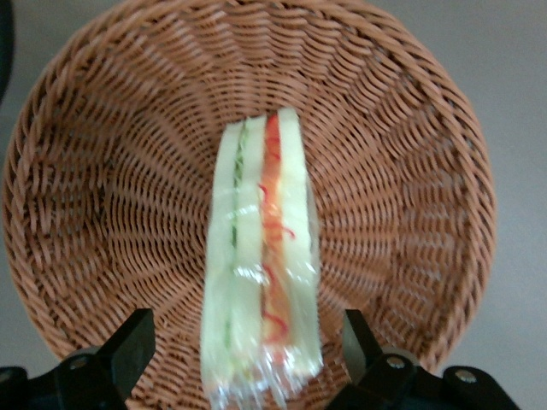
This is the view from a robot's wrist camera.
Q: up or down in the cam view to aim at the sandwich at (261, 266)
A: up
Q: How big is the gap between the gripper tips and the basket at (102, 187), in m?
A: 0.149 metres
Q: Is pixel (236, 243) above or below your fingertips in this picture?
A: above
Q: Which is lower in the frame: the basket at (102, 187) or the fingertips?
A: the fingertips
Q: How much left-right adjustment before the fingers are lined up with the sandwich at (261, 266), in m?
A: right 0.006 metres
